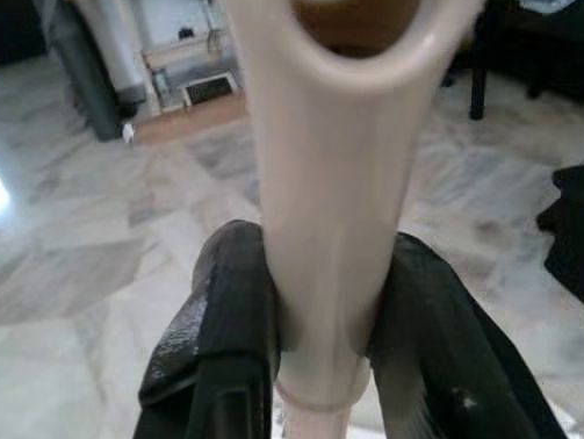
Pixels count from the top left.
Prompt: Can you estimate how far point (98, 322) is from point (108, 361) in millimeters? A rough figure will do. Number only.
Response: 142

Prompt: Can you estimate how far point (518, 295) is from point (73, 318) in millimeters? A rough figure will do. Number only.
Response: 1050

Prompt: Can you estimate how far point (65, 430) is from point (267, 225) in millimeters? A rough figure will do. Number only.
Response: 1059

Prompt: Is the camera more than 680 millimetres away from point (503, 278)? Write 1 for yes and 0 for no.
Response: 1

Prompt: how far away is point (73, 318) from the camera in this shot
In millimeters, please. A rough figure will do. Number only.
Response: 1187

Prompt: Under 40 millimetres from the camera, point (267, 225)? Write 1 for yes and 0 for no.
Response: 0

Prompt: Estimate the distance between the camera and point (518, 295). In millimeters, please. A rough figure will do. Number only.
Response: 1019

